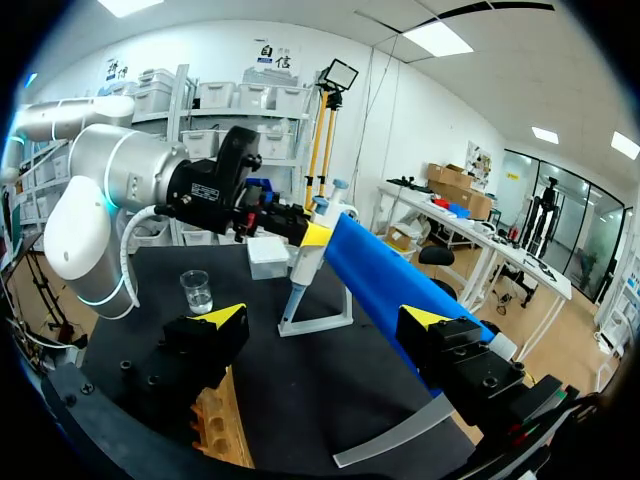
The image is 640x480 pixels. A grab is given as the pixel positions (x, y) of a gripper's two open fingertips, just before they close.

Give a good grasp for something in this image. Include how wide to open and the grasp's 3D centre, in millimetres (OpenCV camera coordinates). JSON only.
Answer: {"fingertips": [[179, 292], [214, 284]], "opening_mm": 86, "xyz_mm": [-279, 120, 390]}

